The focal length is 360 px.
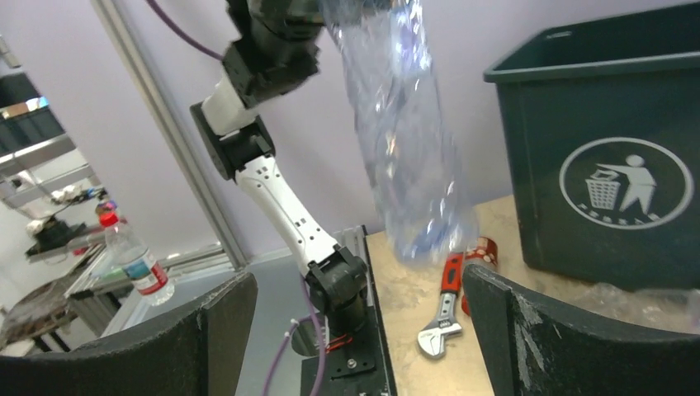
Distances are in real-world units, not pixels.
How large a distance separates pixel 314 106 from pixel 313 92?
0.025 m

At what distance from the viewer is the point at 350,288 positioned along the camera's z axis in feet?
1.595

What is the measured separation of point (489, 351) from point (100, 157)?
813 millimetres

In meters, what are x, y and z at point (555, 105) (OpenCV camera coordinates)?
(0.201, -0.099, 0.359)

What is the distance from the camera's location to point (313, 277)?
48.3 cm

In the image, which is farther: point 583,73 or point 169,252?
point 169,252

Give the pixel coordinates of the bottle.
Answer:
[413, 141]

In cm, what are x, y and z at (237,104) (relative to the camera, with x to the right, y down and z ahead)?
(-13.3, -11.0, 39.7)

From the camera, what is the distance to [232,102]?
1.321 ft

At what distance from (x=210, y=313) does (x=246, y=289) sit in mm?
33

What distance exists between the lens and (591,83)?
0.328 m

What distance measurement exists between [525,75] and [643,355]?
1.149 ft

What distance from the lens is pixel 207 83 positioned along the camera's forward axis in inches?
25.65

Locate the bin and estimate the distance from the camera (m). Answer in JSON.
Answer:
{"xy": [611, 165], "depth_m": 0.360}

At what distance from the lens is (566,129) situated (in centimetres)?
36.6

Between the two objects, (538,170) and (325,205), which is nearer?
(538,170)

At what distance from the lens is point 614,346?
0.212 ft

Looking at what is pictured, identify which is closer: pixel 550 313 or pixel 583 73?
pixel 550 313

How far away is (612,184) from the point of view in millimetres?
370
